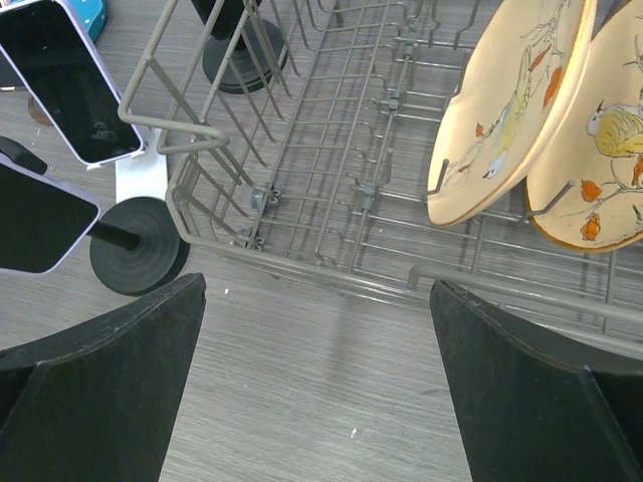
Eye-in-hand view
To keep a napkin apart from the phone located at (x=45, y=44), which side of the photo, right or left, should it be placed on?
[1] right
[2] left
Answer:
1
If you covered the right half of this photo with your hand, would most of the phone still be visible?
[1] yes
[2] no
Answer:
1
